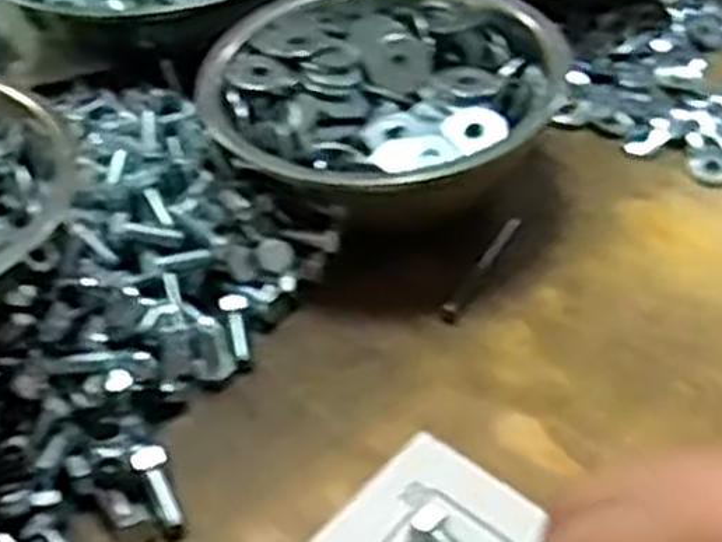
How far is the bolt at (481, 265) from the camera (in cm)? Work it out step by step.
Opposite edges: (519, 217), (443, 320)
True span: about 6.0 cm
Apparent span = sqrt((519 - 443)^2 + (320 - 217)^2) = 128 px
Focal length: about 1120 px
Depth = focal length * true span / apparent span = 1120 * 6.0 / 128 = 52.5 cm
